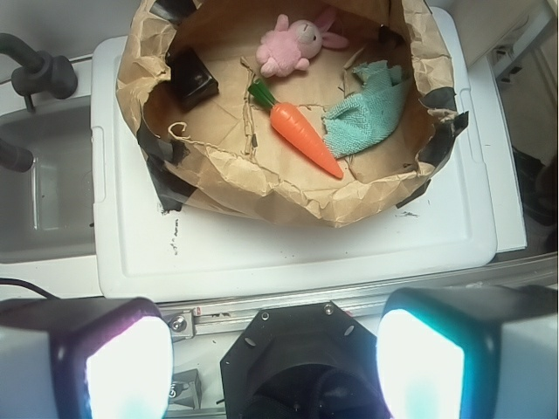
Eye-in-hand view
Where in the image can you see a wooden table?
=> Can't see any wooden table.
Check whether the camera can see a teal cloth. (Y/N)
=> Y.
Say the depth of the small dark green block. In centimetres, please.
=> Not in view.
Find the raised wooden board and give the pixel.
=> Not visible.
Can you see a pink plush bunny? (Y/N)
=> Y.
10 cm — is the surface at (127, 200) closer than that to the camera? (Y/N)
=> N.
